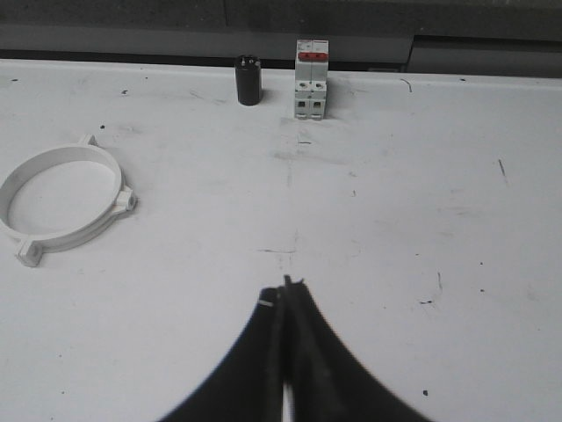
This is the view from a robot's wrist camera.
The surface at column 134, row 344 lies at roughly 13.6 inches from the camera.
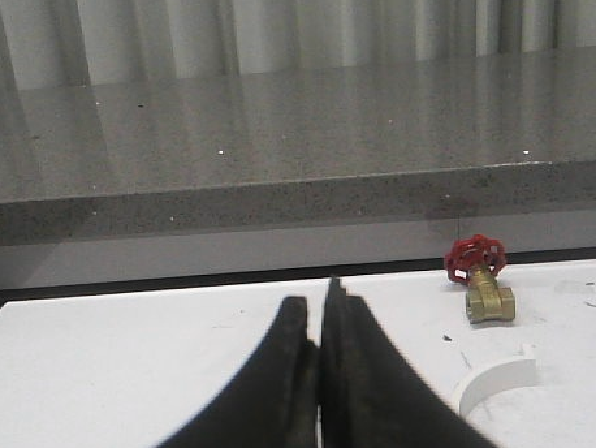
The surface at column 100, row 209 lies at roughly 22.9 inches from the camera.
